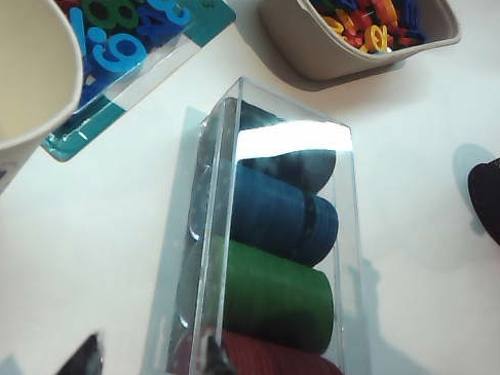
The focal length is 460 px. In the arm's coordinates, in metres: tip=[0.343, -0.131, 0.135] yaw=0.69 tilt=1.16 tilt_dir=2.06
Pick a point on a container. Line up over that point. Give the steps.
Container: at (316, 52)
Where the gripper would land: below the picture
Gap right in the picture ~ 0.122 m
Gap up in the picture ~ 0.216 m
Picture right, in the arm's axes = (cos(yaw), sin(yaw)) = (cos(0.69), sin(0.69)) = (0.771, 0.637)
Picture up, in the arm's axes = (-sin(yaw), cos(yaw)) = (-0.637, 0.771)
Move = gap right * picture right + gap up * picture up = 0.122 * (0.771, 0.637) + 0.216 * (-0.637, 0.771) = (-0.044, 0.244) m
Goal = tip + move = (0.343, -0.131) + (-0.044, 0.244) = (0.299, 0.113) m
Distance to move = sqrt((-0.044)**2 + 0.244**2) = 0.248 m
Lined up before the move (within 0.02 m)? 0.248 >= 0.02, so no
